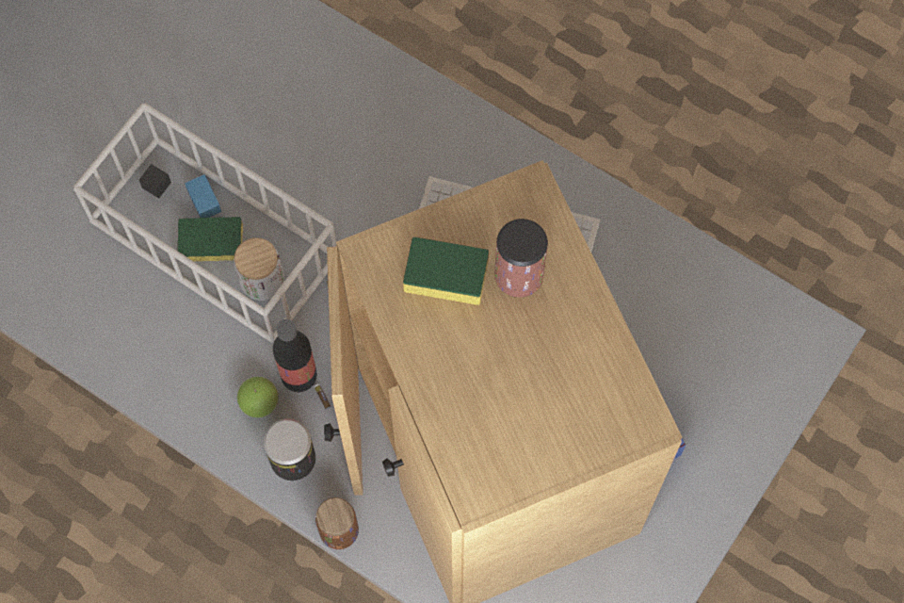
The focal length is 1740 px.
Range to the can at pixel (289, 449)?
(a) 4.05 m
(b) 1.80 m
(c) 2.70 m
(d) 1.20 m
(c)

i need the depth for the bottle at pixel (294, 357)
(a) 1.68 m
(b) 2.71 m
(b)

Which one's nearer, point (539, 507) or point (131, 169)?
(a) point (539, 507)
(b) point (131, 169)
(a)

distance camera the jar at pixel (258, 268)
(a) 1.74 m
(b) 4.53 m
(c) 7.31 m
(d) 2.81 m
(d)

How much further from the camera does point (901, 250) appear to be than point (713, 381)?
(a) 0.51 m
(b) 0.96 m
(b)

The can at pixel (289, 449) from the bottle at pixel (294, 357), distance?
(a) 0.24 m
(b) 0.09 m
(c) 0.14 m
(c)

